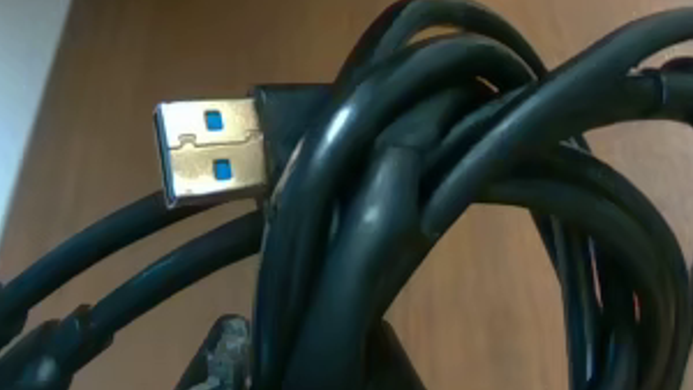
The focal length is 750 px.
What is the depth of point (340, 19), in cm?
62.7
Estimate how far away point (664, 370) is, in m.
0.12
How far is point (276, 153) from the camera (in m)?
0.10
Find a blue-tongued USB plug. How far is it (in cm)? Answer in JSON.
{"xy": [209, 148], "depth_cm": 10.0}
